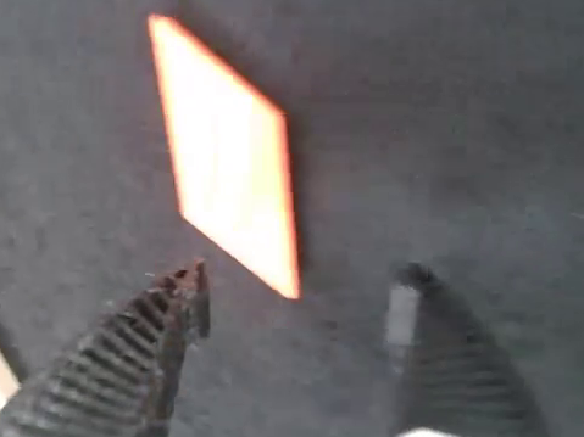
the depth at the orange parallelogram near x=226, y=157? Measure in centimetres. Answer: Around 13.9 centimetres.
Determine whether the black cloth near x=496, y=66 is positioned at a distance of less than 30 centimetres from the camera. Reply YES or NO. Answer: YES.
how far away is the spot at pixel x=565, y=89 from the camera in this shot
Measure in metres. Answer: Around 0.135 metres.
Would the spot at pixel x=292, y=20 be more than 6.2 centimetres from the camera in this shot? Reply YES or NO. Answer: YES.
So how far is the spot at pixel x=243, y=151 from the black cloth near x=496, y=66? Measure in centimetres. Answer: Around 6.3 centimetres.
